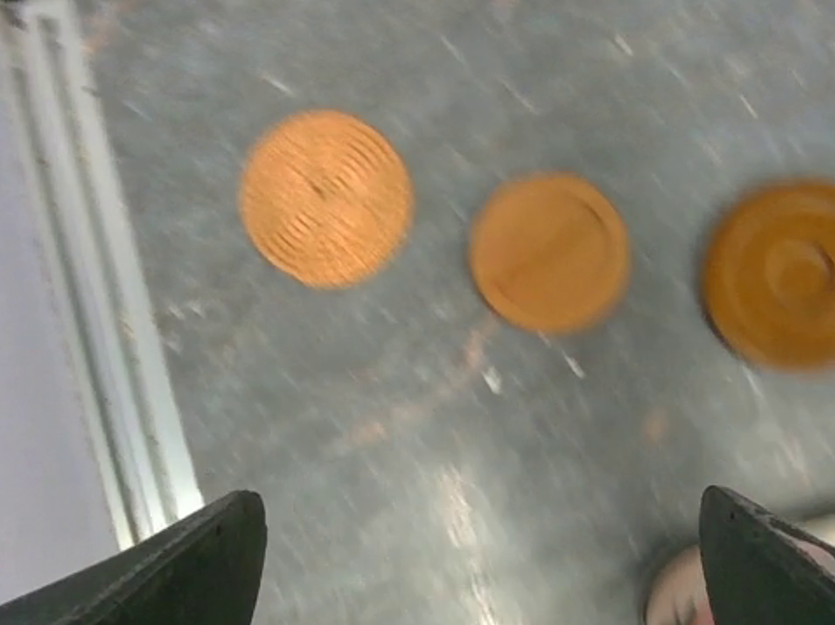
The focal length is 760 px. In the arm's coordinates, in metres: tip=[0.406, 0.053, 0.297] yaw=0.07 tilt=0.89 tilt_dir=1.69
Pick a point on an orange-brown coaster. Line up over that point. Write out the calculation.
Orange-brown coaster: pixel (324, 187)
Going straight down, the gripper lands at: (510, 440)
Error right in the image ≈ -0.106 m
Error up in the image ≈ 0.147 m
Image right, in the arm's axes = (cos(yaw), sin(yaw)) = (cos(0.07), sin(0.07)) = (0.998, 0.070)
Image up, in the arm's axes = (-sin(yaw), cos(yaw)) = (-0.070, 0.998)
Move = error right × image right + error up × image up = -0.106 × (0.998, 0.070) + 0.147 × (-0.070, 0.998) = (-0.116, 0.139) m
Goal = tip + move = (0.406, 0.053) + (-0.116, 0.139) = (0.290, 0.192) m
Length of the move = √((-0.116)² + 0.139²) = 0.181 m
Lined up to begin with (within 0.02 m)? 0.181 ≥ 0.02, so no
